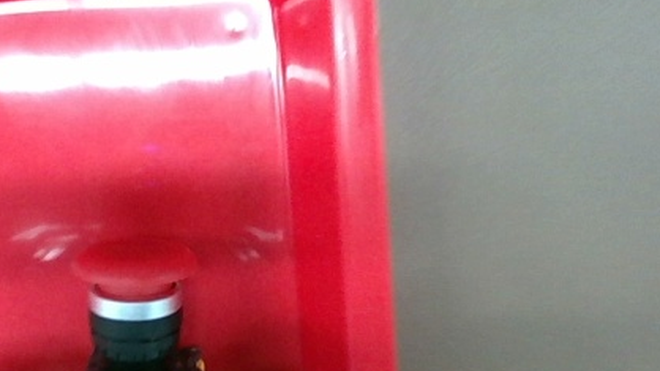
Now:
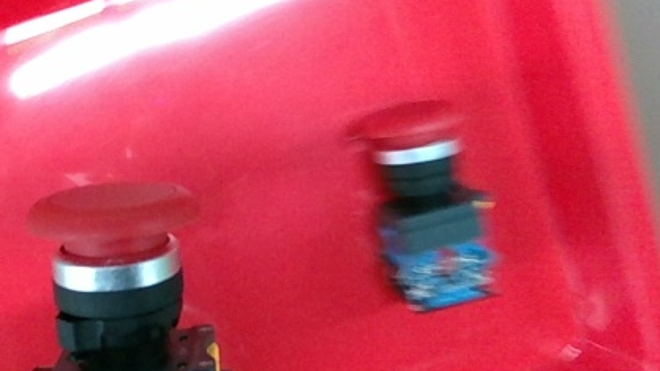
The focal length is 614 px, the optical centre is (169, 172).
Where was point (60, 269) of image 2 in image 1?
moved
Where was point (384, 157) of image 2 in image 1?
[93, 302]
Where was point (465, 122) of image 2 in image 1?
[226, 280]
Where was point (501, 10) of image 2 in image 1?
[293, 159]
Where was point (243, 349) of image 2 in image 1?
out of view
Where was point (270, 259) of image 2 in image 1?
out of view
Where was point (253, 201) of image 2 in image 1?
out of view
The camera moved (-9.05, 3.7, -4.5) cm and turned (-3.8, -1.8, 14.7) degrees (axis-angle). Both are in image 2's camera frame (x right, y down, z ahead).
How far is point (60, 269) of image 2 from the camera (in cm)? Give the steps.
In image 1: it moved, so can't triangulate
Depth ≈ 12.7 cm
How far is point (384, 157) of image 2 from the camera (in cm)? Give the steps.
In image 1: (93, 302)
Lens distortion: small
With the camera's turn undone = (93, 302) rotated by (3.8, 1.8, -14.7) degrees = (143, 272)
Disparity in x = 143 - 384 = -241 px
Pixels from centre = 143 - 169 = -26 px
Depth = (focal length · move right - pixels from centre · move ahead) / disparity = (614 · (-9.05) - (-26) · (-4.5)) / (-241) = (-5556.7 - 117) / (-241) = -5673.7 / (-241) = 23.5 cm
